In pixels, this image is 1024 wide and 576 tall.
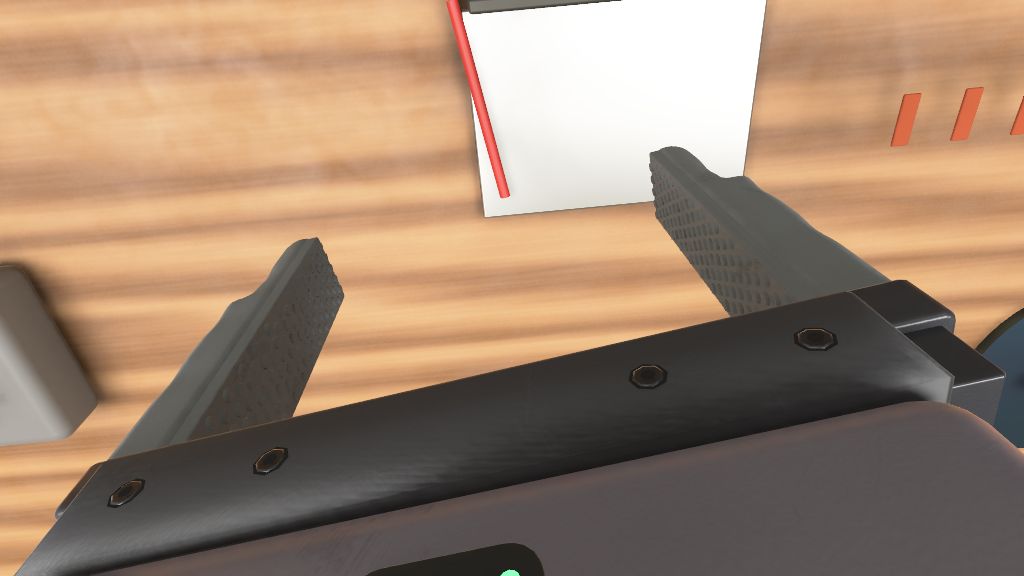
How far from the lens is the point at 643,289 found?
16.64 inches

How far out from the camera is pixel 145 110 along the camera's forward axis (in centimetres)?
33.9

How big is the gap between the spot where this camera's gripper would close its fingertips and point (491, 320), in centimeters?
24.9

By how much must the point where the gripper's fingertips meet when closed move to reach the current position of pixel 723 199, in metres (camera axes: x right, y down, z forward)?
(0.058, -0.001, -0.054)

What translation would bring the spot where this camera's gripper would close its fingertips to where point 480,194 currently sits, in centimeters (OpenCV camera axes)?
(-1.4, -4.4, 19.3)

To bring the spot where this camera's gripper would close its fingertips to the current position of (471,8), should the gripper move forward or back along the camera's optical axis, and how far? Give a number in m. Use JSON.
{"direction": "forward", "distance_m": 0.123}

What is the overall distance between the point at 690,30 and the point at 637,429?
32.7 centimetres

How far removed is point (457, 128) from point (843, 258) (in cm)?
29.1

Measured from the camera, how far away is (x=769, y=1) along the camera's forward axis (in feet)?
1.078

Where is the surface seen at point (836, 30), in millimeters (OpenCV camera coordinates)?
(200, -159, 339)

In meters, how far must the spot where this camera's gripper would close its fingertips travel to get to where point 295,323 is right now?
0.069

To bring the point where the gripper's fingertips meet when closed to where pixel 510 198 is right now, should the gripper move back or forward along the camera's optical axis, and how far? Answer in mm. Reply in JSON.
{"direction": "forward", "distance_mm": 188}

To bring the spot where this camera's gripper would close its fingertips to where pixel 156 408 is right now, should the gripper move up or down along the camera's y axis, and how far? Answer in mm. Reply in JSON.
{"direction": "down", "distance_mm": 45}

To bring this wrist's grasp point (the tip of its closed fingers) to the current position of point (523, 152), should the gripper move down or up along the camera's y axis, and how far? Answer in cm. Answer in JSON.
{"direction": "up", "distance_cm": 6.8}

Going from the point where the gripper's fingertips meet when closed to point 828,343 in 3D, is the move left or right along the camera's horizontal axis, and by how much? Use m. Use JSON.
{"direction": "right", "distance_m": 0.046}

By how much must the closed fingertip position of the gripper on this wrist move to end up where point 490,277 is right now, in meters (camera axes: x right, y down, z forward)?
(-0.008, 0.012, 0.226)

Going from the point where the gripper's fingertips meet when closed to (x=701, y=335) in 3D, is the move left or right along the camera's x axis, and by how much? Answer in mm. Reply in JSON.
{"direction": "right", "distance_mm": 33}

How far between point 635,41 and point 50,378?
1.512ft

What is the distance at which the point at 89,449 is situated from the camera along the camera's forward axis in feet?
1.546

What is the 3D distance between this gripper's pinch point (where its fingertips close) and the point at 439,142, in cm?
19.4
